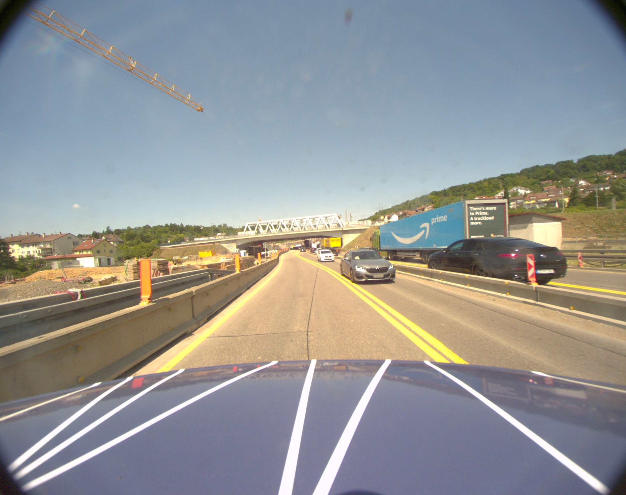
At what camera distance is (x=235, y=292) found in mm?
7858

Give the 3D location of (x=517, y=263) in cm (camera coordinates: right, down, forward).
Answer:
(469, 32, 508)

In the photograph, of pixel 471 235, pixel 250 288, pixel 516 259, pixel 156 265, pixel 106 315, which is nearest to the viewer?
pixel 106 315

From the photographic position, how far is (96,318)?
3.28 meters

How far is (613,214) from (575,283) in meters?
81.3

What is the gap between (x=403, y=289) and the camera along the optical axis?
8.21m

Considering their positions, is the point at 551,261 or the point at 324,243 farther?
the point at 324,243

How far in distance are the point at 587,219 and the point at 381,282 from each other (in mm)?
78414

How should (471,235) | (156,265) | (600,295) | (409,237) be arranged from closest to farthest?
(600,295) < (471,235) < (156,265) < (409,237)

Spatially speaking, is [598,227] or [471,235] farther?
[598,227]

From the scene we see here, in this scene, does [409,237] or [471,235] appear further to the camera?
[409,237]

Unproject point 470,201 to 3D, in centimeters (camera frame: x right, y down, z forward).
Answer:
(877, -271, 1232)

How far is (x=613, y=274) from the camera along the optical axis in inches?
360

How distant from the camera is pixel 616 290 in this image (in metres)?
6.61

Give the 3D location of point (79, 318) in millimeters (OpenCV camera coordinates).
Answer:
(-3178, 920, 2971)

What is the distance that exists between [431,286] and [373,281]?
2508 mm

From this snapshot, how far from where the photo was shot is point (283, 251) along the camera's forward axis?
223 feet

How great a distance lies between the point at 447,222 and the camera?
46.6 feet

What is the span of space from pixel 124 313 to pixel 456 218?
15.5 metres

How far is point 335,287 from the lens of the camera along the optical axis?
30.2 feet

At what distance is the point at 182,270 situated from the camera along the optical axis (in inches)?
788

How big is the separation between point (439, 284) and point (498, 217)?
7151 mm

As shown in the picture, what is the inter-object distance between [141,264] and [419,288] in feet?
70.0
